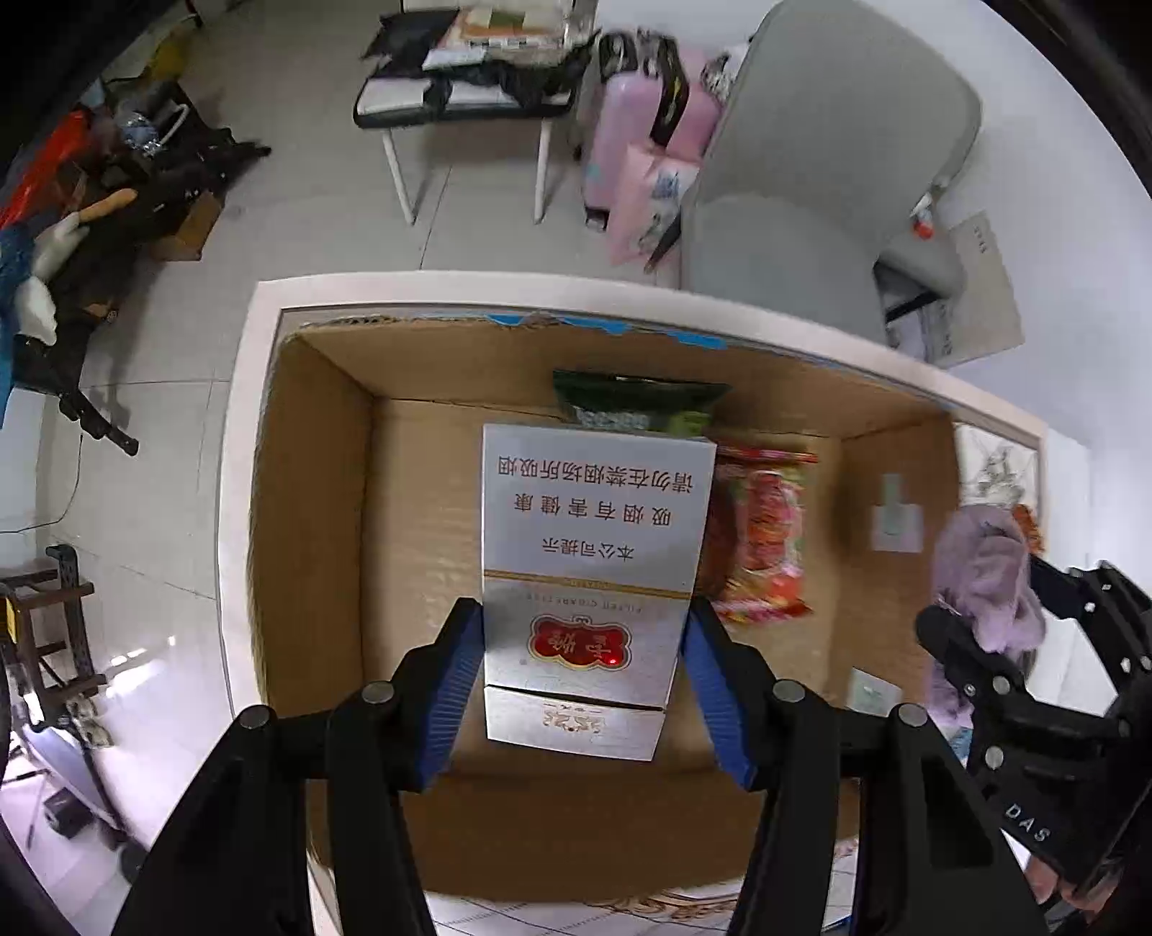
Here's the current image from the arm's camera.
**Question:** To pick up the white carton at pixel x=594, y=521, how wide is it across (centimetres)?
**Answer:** Close to 4.8 centimetres.

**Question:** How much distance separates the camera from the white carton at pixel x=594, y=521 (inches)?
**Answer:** Close to 3.7 inches.

